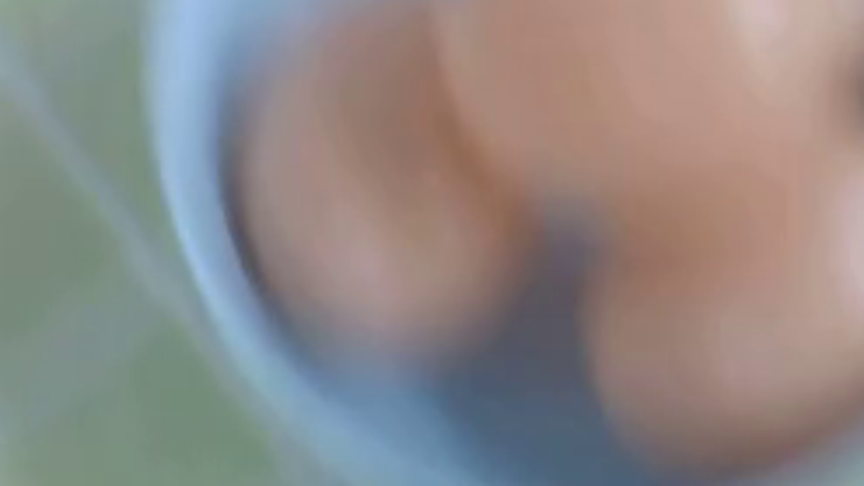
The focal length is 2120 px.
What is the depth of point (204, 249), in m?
0.291
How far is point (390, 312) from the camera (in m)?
0.295
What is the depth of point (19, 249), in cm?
34.1
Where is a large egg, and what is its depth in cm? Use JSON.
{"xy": [771, 291], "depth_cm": 27.7}
